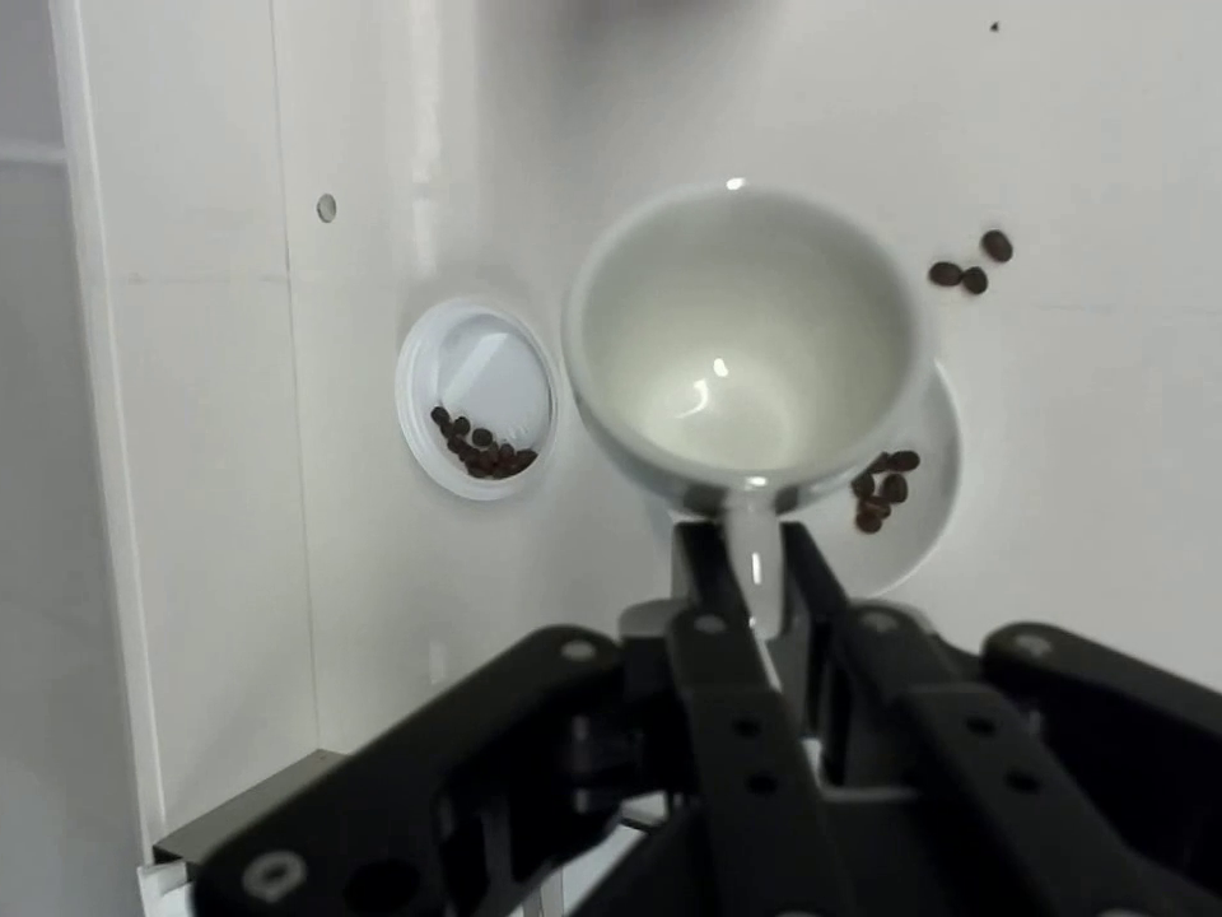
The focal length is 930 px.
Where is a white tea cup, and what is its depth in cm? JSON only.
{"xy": [742, 317], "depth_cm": 18.5}
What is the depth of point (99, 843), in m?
0.471
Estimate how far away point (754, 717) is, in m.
0.099
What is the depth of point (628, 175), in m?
0.383
